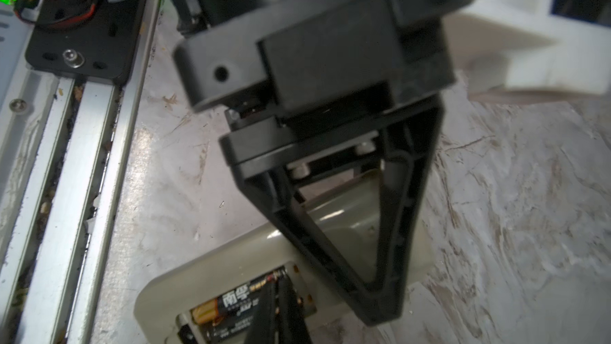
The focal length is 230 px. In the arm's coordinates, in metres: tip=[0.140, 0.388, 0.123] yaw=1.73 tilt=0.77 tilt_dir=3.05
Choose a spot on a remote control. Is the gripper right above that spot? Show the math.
Remote control: pixel (238, 254)
Going straight down, the gripper lands at: (274, 293)
Gap right in the picture ≈ -0.014 m
Gap up in the picture ≈ 0.014 m
Picture right, in the arm's axes = (cos(yaw), sin(yaw)) = (cos(1.73), sin(1.73)) = (-0.159, 0.987)
Picture up, in the arm's axes = (-sin(yaw), cos(yaw)) = (-0.987, -0.159)
Move = gap right * picture right + gap up * picture up = -0.014 * (-0.159, 0.987) + 0.014 * (-0.987, -0.159) = (-0.012, -0.016) m
New position = tip + move = (0.140, 0.388) + (-0.012, -0.016) = (0.128, 0.372) m
Distance to move = sqrt((-0.012)^2 + (-0.016)^2) = 0.02000 m
Lined up (within 0.02 m)? 0.02000 >= 0.02, so no
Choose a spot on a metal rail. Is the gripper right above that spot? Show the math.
Metal rail: pixel (60, 208)
Going straight down, the gripper lands at: (274, 293)
Gap right in the picture ≈ -0.138 m
Gap up in the picture ≈ 0.039 m
Picture right, in the arm's axes = (cos(yaw), sin(yaw)) = (cos(1.73), sin(1.73)) = (-0.159, 0.987)
Picture up, in the arm's axes = (-sin(yaw), cos(yaw)) = (-0.987, -0.159)
Move = gap right * picture right + gap up * picture up = -0.138 * (-0.159, 0.987) + 0.039 * (-0.987, -0.159) = (-0.017, -0.142) m
New position = tip + move = (0.140, 0.388) + (-0.017, -0.142) = (0.123, 0.246) m
Distance to move = sqrt((-0.017)^2 + (-0.142)^2) = 0.143 m
Lined up (within 0.02 m)? 0.143 >= 0.02, so no
